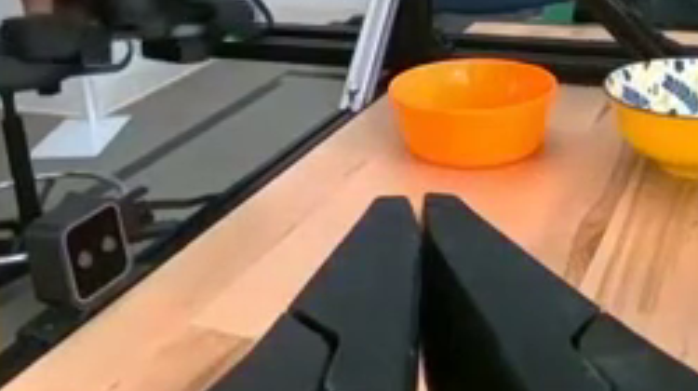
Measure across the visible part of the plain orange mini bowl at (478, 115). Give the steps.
Physical size ≈ 10.4 cm
Opposite edges: (397, 113), (548, 113)
Apparent size = 548 − 397 = 151 px
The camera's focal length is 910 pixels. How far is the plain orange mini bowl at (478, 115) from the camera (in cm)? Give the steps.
Depth = focal length × physical size ÷ apparent size = 910 × 10.4 ÷ 151 = 62.7 cm
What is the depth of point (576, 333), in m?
0.07
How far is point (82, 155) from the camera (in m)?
2.93
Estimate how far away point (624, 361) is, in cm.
6.5
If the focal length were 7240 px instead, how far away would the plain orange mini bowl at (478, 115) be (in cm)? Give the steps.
Depth = focal length × physical size ÷ apparent size = 7240 × 10.4 ÷ 151 = 498.6 cm
